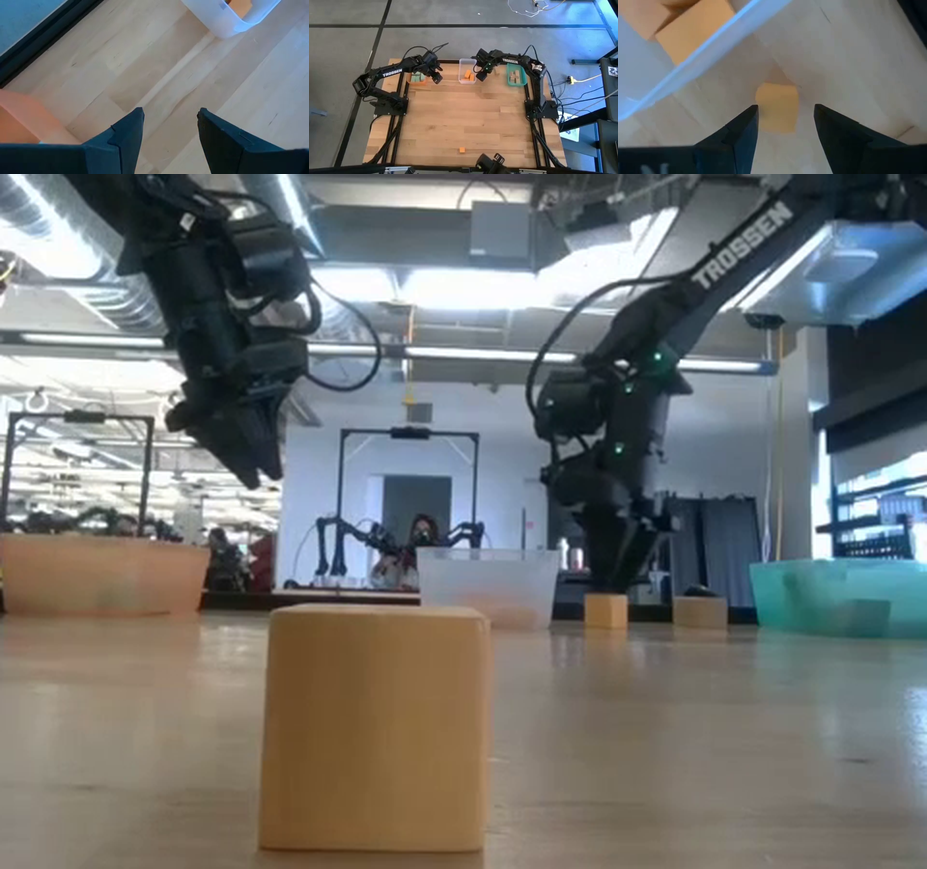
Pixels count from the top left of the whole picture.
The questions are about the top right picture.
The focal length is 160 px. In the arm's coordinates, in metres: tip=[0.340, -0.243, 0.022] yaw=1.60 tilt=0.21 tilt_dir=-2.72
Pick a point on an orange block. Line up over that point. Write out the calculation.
Orange block: at (777, 107)
Where the gripper would land: (787, 107)
Offset right in the image: about -0.009 m
Offset up in the image: about 0.000 m
Image right, in the arm's axes = (cos(yaw), sin(yaw)) = (cos(1.60), sin(1.60)) = (-0.029, 1.000)
Image up, in the arm's axes = (-sin(yaw), cos(yaw)) = (-1.000, -0.029)
Move = offset right * image right + offset up * image up = -0.009 * (-0.029, 1.000) + 0.000 * (-1.000, -0.029) = (0.000, -0.009) m
New position = tip + move = (0.340, -0.243) + (0.000, -0.009) = (0.340, -0.252) m
Length of the move = sqrt(0.000^2 + (-0.009)^2) = 0.009 m
Lined up before the move (within 0.02 m)? 0.009 < 0.02, so yes
